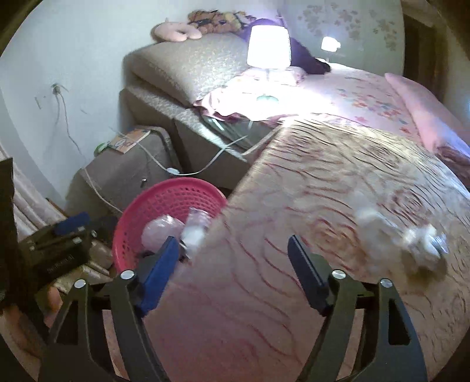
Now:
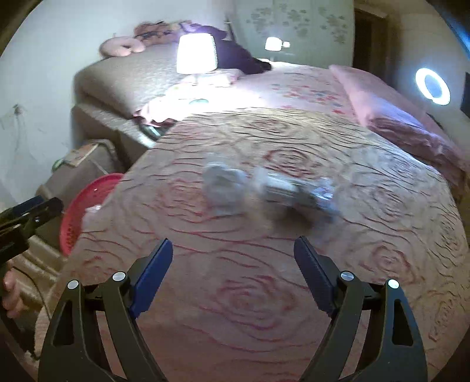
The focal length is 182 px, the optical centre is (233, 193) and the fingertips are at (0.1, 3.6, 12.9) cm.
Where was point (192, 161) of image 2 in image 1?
[328, 194]
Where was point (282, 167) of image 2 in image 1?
[408, 213]
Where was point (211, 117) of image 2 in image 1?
[324, 132]
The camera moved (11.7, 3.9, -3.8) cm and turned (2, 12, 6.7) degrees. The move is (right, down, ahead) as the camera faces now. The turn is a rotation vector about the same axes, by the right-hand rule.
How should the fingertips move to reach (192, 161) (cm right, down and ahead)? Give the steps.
Same point in image 1: (328, 194)
Lens distortion: too large to triangulate
Depth ~ 23.2 cm
Right of the camera ~ -5.4 cm
Down from the camera ~ -4.2 cm
Offset = (right, down, depth) - fingertips = (-5.4, -4.2, 23.2) - (0.1, 3.6, 12.9) = (-5.5, -7.8, 10.3) cm
If I closed now, would that point be between the fingertips? no
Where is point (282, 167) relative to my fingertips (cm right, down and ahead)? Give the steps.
Same point in image 1: (408, 213)
Lens distortion: too large to triangulate
Depth ~ 21.6 cm
Right of the camera ~ 6.0 cm
Down from the camera ~ -3.2 cm
Offset = (right, down, depth) - fingertips = (6.0, -3.2, 21.6) - (0.1, 3.6, 12.9) = (5.9, -6.8, 8.7) cm
If I closed now, would that point be between the fingertips? no
